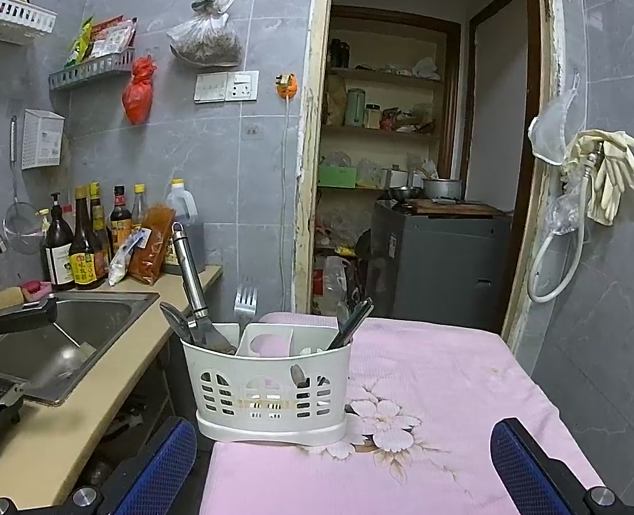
Checking: how far is the spot at pixel <428, 213> from my camera right now?
[1] 4.4 ft
[2] 2.5 ft
Answer: [1] 4.4 ft
closer one? the spot at pixel <406, 300> / the spot at pixel <369, 12>
[1] the spot at pixel <369, 12>
[2] the spot at pixel <406, 300>
Answer: [2] the spot at pixel <406, 300>
Which one's further back, the spot at pixel <471, 326> or the spot at pixel <332, 175>?
[1] the spot at pixel <471, 326>
[2] the spot at pixel <332, 175>
Answer: [2] the spot at pixel <332, 175>
Which of these two is further from the camera: the spot at pixel <307, 80>, the spot at pixel <384, 13>?
[1] the spot at pixel <384, 13>
[2] the spot at pixel <307, 80>
Answer: [1] the spot at pixel <384, 13>
What is the Euclidean distance between the spot at pixel <406, 300> and the spot at pixel <332, 175>?
[1] 2.2 ft
[2] 4.8 ft
[3] 7.2 ft
[4] 3.2 ft
Answer: [4] 3.2 ft
Determine the distance from the spot at pixel <471, 326> to the spot at pixel <384, 13>.
[1] 23.7 ft
[2] 3.3 ft
[3] 12.2 ft
[4] 6.3 ft
Answer: [4] 6.3 ft
Measure the spot at pixel <369, 12> to the spot at pixel <428, 213>, straight line.
[1] 19.3 ft
[2] 38.3 ft
[3] 9.7 ft
[4] 4.9 ft
Answer: [4] 4.9 ft
